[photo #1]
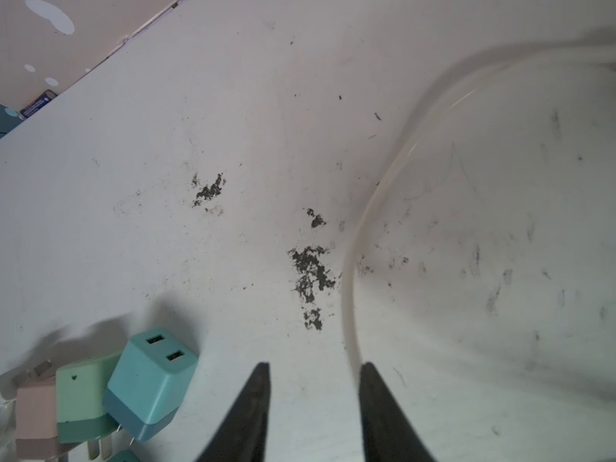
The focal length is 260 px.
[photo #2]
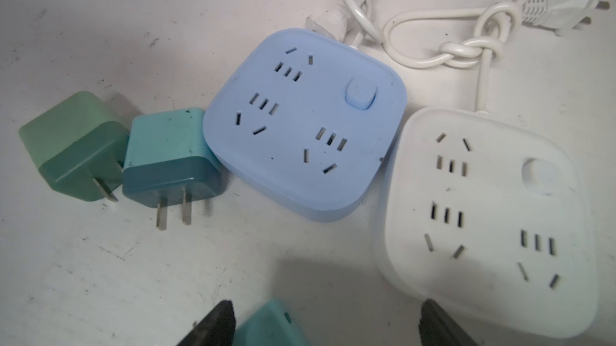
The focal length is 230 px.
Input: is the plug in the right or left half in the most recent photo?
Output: left
